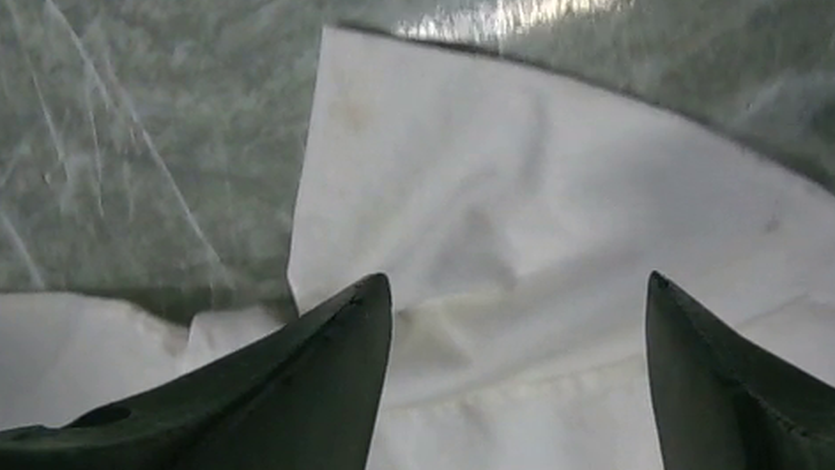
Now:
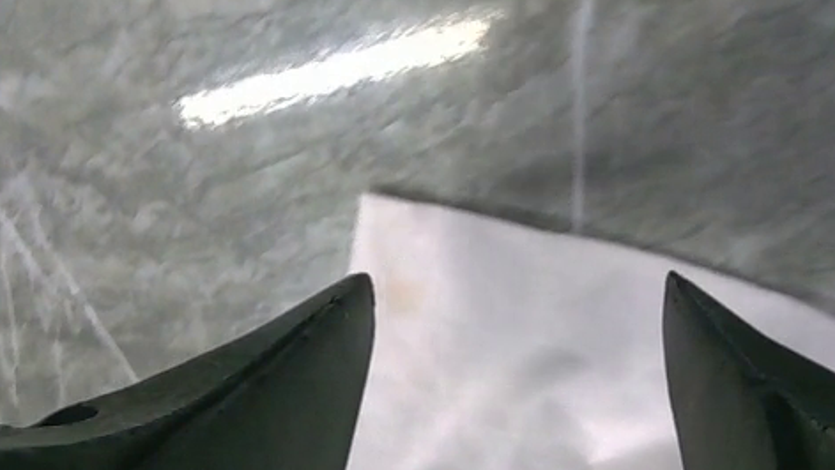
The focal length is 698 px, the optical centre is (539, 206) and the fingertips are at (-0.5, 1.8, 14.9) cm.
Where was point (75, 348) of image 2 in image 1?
[138, 168]
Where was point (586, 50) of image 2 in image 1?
out of view
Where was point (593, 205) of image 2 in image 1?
[513, 31]
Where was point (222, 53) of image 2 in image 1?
out of view
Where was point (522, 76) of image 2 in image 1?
out of view
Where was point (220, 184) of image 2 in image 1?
[230, 24]
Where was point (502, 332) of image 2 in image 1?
[438, 149]
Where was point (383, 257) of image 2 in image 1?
[340, 82]
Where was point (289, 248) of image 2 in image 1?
[282, 78]
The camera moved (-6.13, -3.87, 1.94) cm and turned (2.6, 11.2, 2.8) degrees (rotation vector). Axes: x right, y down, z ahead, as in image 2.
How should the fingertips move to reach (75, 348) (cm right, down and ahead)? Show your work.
In image 1: (138, 168)
Lens distortion: small
With the camera's turn undone = (138, 168) rotated by (-2.6, -11.2, -2.8) degrees = (-70, 223)
Parallax in x = -70 − 75 = -145 px
Pixels from centre = -70 − 539 = -609 px
Depth = (focal length × move right − pixels from centre × move ahead) / parallax = (698 × (-6.13) − (-609) × 1.94) / (-145) = (-4278.74 − (-1181.46)) / (-145) = -3097.28 / (-145) = 21.4 cm
Right of the camera ≈ -14.4 cm
Down from the camera ≈ 4.4 cm
Offset = (right, down, depth) − fingertips = (-14.4, 4.4, 21.4) − (-0.5, 1.8, 14.9) = (-13.9, 2.6, 6.5) cm
Between the fingers? no
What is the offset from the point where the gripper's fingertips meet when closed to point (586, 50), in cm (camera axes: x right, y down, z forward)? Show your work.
In image 1: out of view, so can't triangulate
Depth ≈ 16.2 cm
Right of the camera = (x − centre x) × depth / focal length = (586 − 539) × 16.2 / 698 = 1.1 cm
Down from the camera = (y − centre y) × depth / focal length = (50 − 206) × 16.2 / 698 = -3.6 cm
Offset = (right, down, depth) − fingertips = (1.1, -3.6, 16.2) − (-0.5, 1.8, 14.9) = (1.6, -5.4, 1.3) cm
Between the fingers? no
